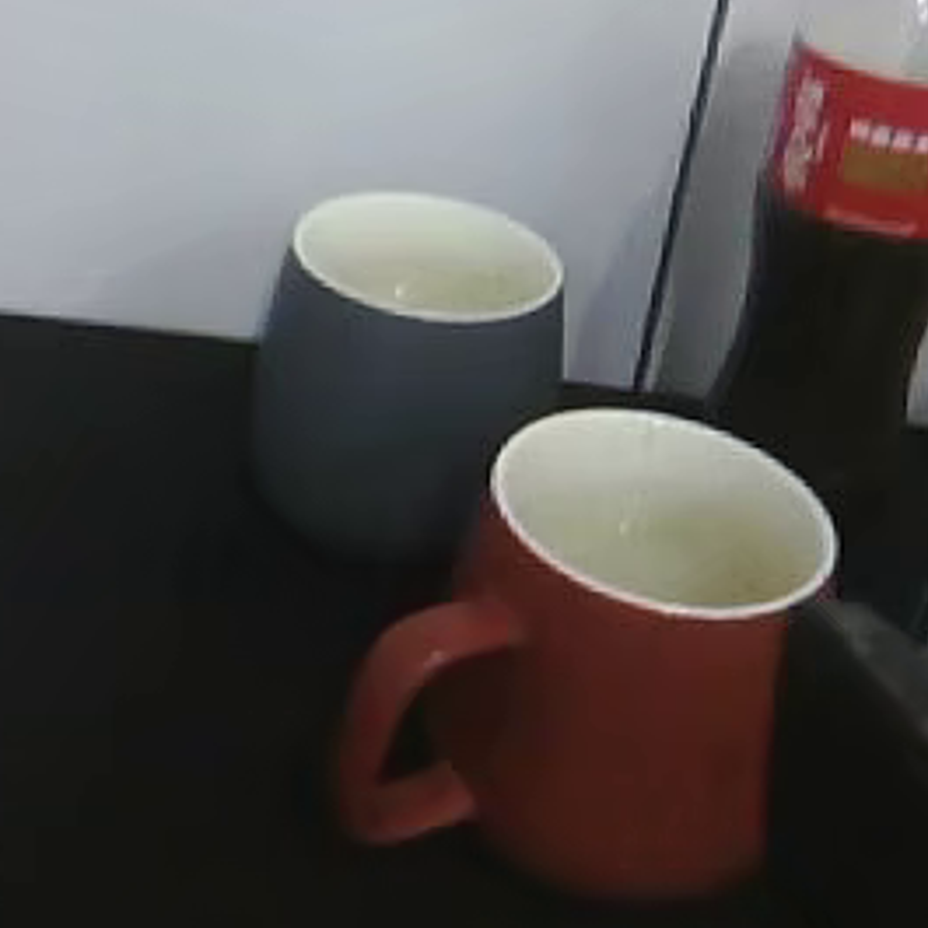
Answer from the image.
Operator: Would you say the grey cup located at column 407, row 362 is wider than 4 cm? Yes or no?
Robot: yes
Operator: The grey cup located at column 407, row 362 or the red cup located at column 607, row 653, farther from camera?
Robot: grey cup
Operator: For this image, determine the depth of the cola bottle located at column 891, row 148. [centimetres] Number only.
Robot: 46.6
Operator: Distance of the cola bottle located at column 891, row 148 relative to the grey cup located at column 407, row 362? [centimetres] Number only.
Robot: 14.3
